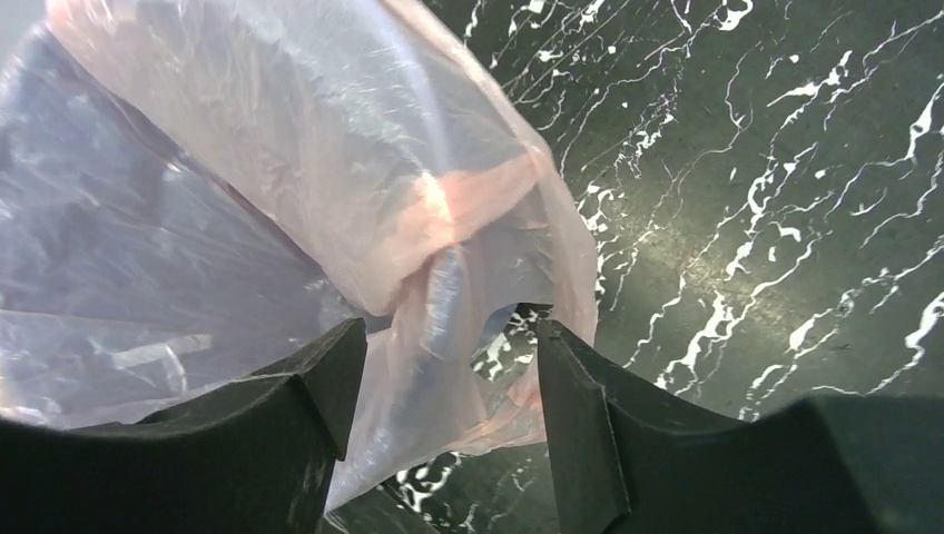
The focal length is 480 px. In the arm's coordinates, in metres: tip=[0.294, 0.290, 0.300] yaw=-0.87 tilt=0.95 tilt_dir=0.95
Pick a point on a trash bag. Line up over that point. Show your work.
Trash bag: pixel (279, 175)
Going straight down, the gripper lands at: (460, 326)
Error right in the picture: about -0.093 m
Error up in the picture: about 0.063 m
Picture right, in the arm's axes = (cos(yaw), sin(yaw)) = (cos(-0.87), sin(-0.87)) = (0.645, -0.764)
Picture up, in the arm's axes = (-sin(yaw), cos(yaw)) = (0.764, 0.645)
Move = error right * picture right + error up * picture up = -0.093 * (0.645, -0.764) + 0.063 * (0.764, 0.645) = (-0.012, 0.112) m
Goal = tip + move = (0.294, 0.290) + (-0.012, 0.112) = (0.282, 0.402) m
Length of the move = sqrt((-0.012)^2 + 0.112^2) = 0.113 m
Lined up before moving (within 0.02 m)? 0.113 >= 0.02, so no
